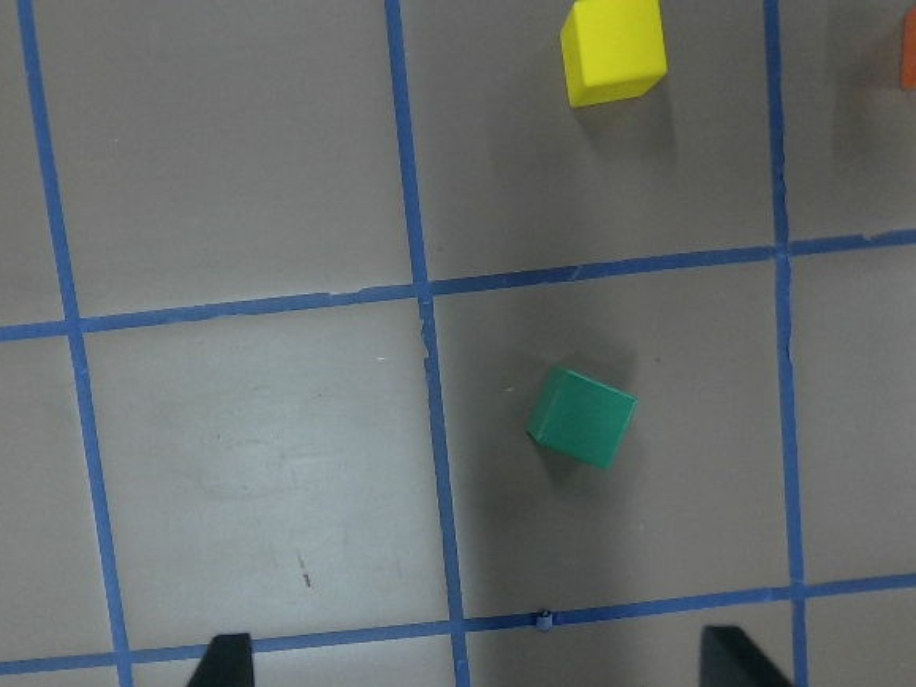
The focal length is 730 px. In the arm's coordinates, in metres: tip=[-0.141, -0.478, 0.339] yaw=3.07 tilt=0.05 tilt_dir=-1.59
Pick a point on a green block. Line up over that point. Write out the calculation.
Green block: at (579, 418)
Going straight down, the gripper lands at: (437, 435)
Gap right in the picture ≈ 0.086 m
Gap up in the picture ≈ 0.015 m
Picture right, in the arm's axes = (cos(yaw), sin(yaw)) = (cos(3.07), sin(3.07)) = (-0.997, 0.072)
Picture up, in the arm's axes = (-sin(yaw), cos(yaw)) = (-0.072, -0.997)
Move = gap right × picture right + gap up × picture up = 0.086 × (-0.997, 0.072) + 0.015 × (-0.072, -0.997) = (-0.087, -0.009) m
New position = tip + move = (-0.141, -0.478) + (-0.087, -0.009) = (-0.228, -0.487) m
Distance to move = √((-0.087)² + (-0.009)²) = 0.087 m
Lined up before the move (within 0.02 m)? 0.087 ≥ 0.02, so no
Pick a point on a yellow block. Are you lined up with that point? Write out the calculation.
Yellow block: at (611, 38)
Going straight down, the gripper lands at: (437, 435)
Gap right in the picture ≈ 0.104 m
Gap up in the picture ≈ 0.239 m
Picture right, in the arm's axes = (cos(yaw), sin(yaw)) = (cos(3.07), sin(3.07)) = (-0.997, 0.072)
Picture up, in the arm's axes = (-sin(yaw), cos(yaw)) = (-0.072, -0.997)
Move = gap right × picture right + gap up × picture up = 0.104 × (-0.997, 0.072) + 0.239 × (-0.072, -0.997) = (-0.121, -0.231) m
New position = tip + move = (-0.141, -0.478) + (-0.121, -0.231) = (-0.262, -0.709) m
Distance to move = √((-0.121)² + (-0.231)²) = 0.261 m
Lined up (within 0.02 m)? 0.261 ≥ 0.02, so no
